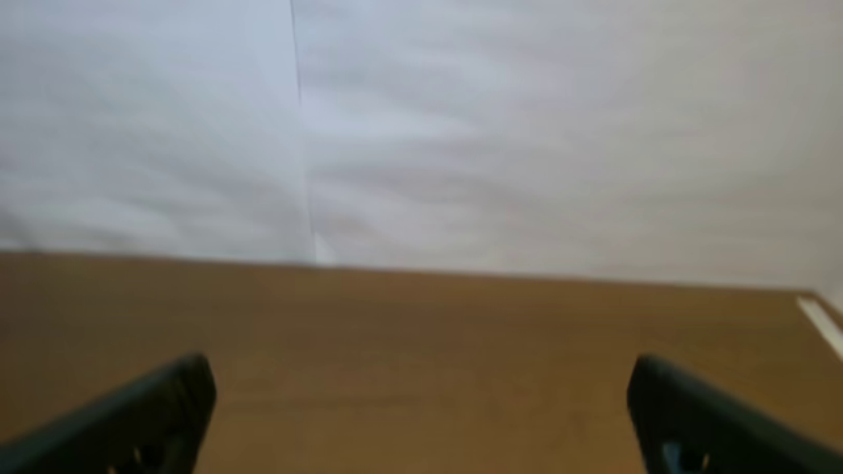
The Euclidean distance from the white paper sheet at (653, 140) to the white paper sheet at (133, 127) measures 75cm.
